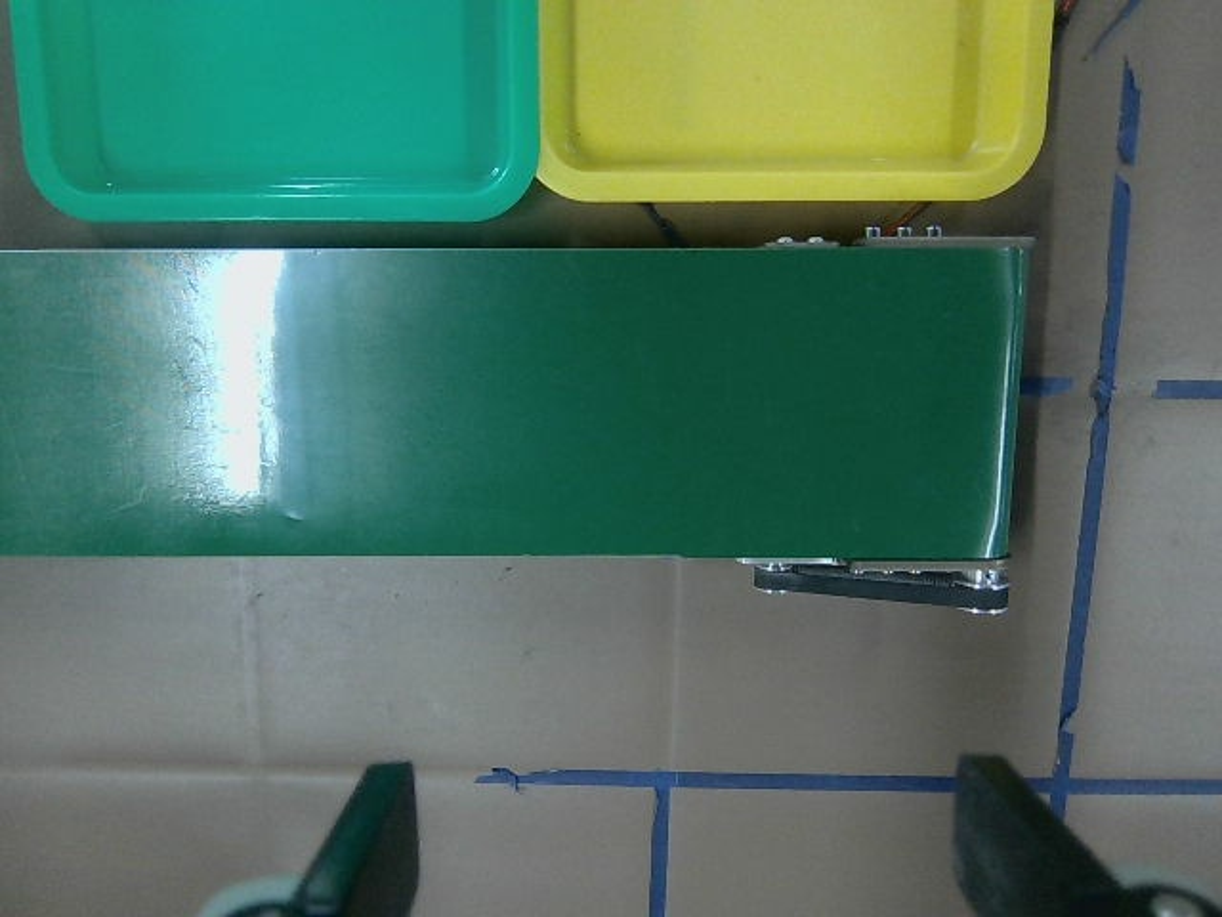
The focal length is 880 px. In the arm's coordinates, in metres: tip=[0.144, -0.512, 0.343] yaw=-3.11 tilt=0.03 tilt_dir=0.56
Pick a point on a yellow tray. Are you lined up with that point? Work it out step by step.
Yellow tray: pixel (676, 100)
Spot straight below the gripper: (653, 519)
Error right in the picture ≈ 0.017 m
Error up in the picture ≈ 0.213 m
Picture right, in the arm's axes = (cos(yaw), sin(yaw)) = (cos(-3.11), sin(-3.11)) = (-1.000, -0.032)
Picture up, in the arm's axes = (-sin(yaw), cos(yaw)) = (0.032, -1.000)
Move = error right × picture right + error up × picture up = 0.017 × (-1.000, -0.032) + 0.213 × (0.032, -1.000) = (-0.010, -0.214) m
New position = tip + move = (0.144, -0.512) + (-0.010, -0.214) = (0.134, -0.726) m
Length of the move = √((-0.010)² + (-0.214)²) = 0.214 m
Lined up (within 0.02 m)? 0.214 ≥ 0.02, so no
